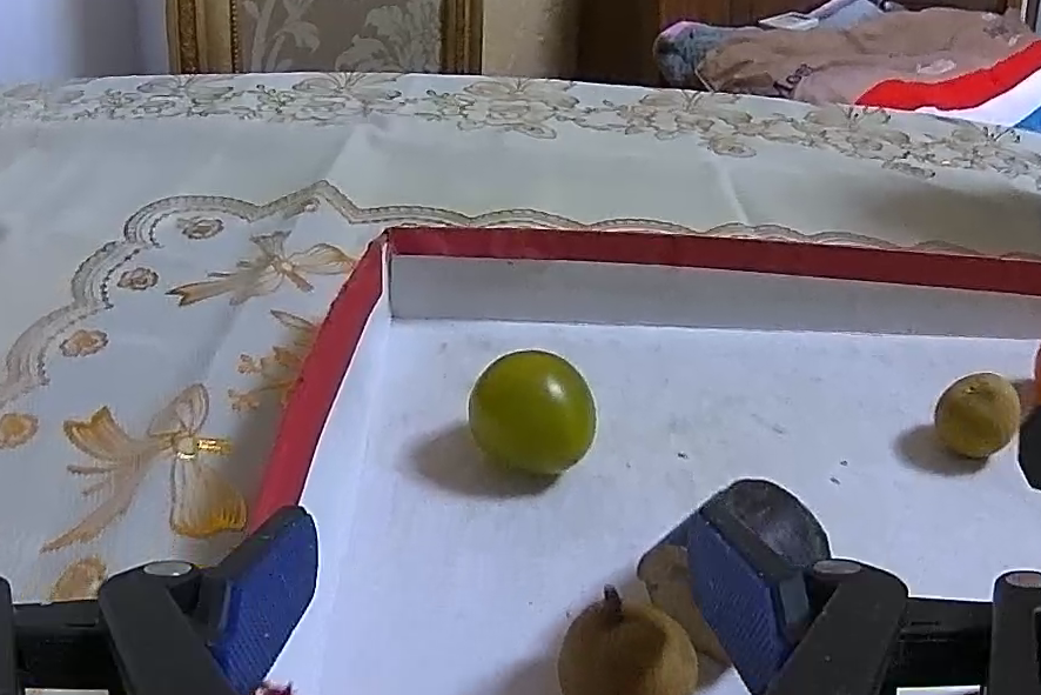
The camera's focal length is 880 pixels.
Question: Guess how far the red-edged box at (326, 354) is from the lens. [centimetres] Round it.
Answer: Approx. 24 centimetres.

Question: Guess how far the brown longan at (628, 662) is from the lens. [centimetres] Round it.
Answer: Approx. 16 centimetres.

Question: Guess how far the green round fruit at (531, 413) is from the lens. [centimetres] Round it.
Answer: Approx. 23 centimetres.

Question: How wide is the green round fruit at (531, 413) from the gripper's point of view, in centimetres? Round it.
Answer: Approx. 4 centimetres.

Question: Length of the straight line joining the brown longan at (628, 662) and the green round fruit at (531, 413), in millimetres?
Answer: Approx. 84 millimetres.

